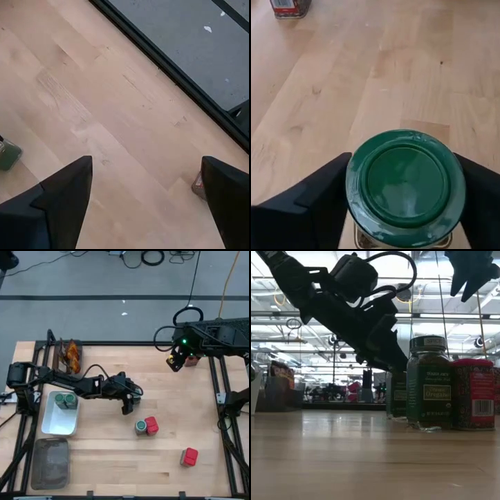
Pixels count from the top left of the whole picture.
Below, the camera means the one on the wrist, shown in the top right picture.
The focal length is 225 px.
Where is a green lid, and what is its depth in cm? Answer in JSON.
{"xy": [362, 181], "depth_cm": 8.0}
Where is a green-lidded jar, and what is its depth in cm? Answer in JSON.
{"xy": [405, 186], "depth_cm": 8.0}
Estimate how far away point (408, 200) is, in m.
0.078
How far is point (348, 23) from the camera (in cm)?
32.2
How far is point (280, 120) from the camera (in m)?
0.228
